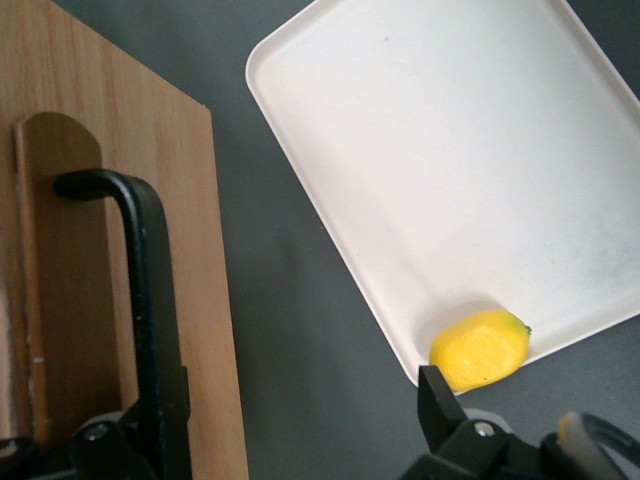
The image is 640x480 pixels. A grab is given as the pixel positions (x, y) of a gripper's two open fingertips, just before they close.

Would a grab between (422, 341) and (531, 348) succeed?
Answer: Yes

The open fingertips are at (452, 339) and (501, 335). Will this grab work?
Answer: No

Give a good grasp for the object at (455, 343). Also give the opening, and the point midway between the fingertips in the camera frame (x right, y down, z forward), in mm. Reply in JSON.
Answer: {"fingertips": [[454, 306], [503, 379]], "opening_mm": 72, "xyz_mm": [131, 87, 326]}

